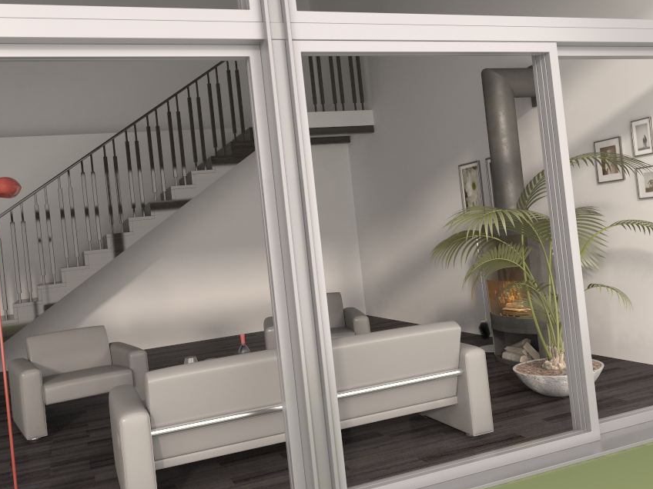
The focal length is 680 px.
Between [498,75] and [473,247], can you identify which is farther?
[473,247]

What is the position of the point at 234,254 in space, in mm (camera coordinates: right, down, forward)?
(-1331, 149, 9902)

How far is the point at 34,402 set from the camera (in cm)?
509

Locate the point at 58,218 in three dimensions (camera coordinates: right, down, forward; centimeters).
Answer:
(-355, -34, 908)

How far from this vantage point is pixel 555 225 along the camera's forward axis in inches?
150

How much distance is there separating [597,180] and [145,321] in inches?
247

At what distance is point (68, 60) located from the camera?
116 inches

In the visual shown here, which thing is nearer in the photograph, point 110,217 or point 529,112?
point 529,112

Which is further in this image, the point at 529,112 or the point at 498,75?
the point at 529,112

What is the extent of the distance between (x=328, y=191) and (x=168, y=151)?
8.07ft

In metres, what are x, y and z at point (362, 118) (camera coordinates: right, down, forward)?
(0.51, -1.79, 9.58)

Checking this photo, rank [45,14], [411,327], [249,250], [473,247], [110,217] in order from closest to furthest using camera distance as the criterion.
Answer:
[45,14] < [411,327] < [473,247] < [110,217] < [249,250]

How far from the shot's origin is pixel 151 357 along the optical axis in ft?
28.4

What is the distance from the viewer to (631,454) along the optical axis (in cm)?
353

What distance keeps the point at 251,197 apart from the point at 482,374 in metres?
6.48

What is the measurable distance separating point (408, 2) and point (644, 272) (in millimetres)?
4644

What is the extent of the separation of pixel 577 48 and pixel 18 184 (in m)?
3.24

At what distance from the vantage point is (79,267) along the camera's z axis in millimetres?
8223

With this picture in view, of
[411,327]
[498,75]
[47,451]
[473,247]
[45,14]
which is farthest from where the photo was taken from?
[473,247]

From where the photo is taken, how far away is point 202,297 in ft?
31.9

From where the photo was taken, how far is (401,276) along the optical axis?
368 inches

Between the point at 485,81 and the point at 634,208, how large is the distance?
5.45ft

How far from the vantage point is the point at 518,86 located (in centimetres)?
595
